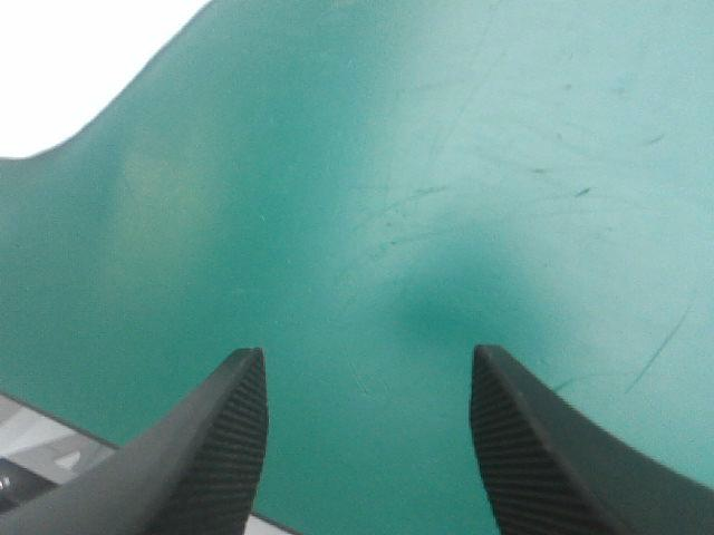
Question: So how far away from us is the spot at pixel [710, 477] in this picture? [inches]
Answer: It's roughly 8.5in from the lens.

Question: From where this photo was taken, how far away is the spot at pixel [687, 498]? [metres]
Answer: I'd estimate 0.065m.

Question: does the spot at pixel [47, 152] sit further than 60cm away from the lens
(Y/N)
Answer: N

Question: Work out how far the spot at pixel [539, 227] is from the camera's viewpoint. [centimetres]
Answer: Looks like 22.8cm.

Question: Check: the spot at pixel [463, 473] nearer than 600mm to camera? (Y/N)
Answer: Y

